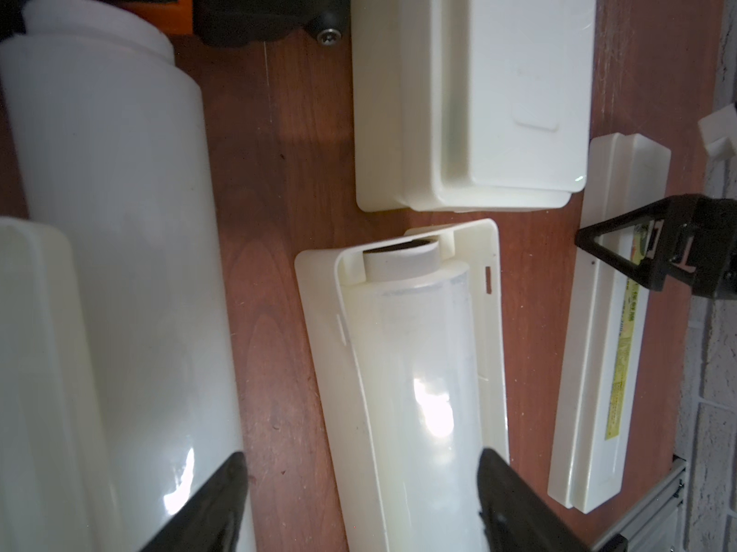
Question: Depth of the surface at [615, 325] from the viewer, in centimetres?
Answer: Around 28.7 cm.

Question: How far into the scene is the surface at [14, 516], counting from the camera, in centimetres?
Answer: Roughly 6.8 cm from the viewpoint.

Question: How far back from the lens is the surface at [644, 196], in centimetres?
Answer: The surface at [644, 196] sits about 28.1 cm away.

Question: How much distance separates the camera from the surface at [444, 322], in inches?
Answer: Approximately 5.7 in.

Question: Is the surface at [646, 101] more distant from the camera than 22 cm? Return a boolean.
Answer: True

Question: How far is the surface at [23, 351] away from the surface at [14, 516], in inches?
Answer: That's roughly 1.4 in.

